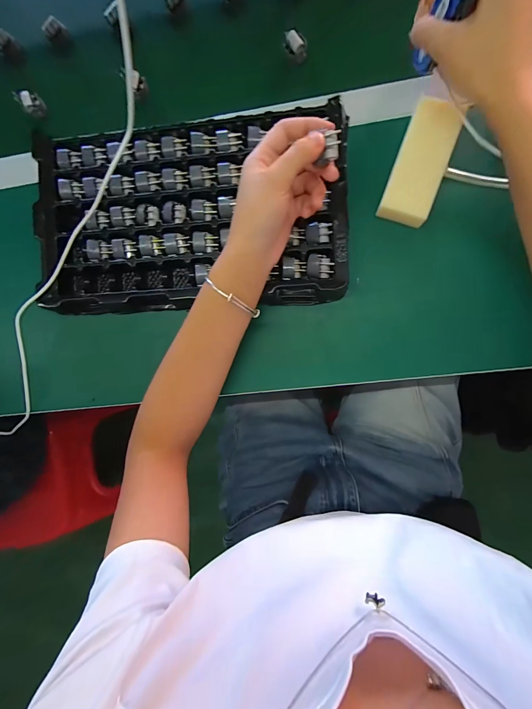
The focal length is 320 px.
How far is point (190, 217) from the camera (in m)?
0.35
